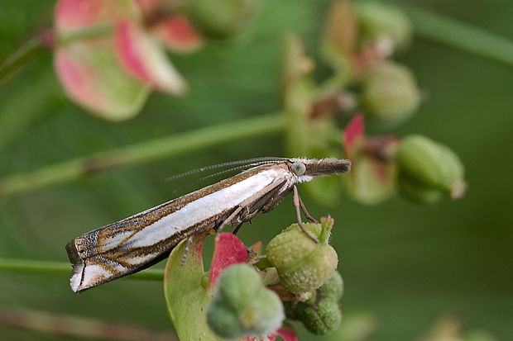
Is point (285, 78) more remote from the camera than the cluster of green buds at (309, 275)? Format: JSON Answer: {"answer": true}
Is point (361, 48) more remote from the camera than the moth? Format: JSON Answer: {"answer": true}
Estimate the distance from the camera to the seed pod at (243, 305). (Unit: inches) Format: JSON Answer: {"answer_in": 1.6}
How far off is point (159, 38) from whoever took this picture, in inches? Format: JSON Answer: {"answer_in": 2.6}
